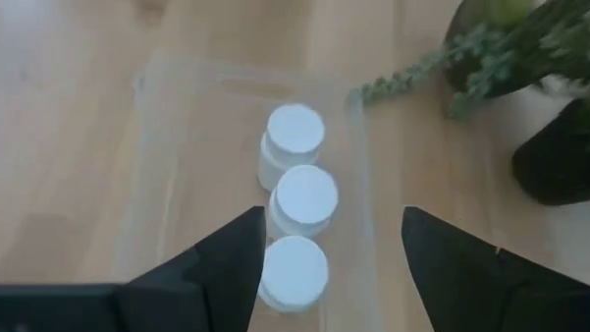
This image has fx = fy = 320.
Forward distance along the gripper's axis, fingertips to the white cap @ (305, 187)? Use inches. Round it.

Close to 3 inches.

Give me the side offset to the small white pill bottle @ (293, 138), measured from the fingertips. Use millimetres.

16 millimetres left or so.

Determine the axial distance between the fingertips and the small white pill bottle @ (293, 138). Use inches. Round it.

Around 3 inches to go.

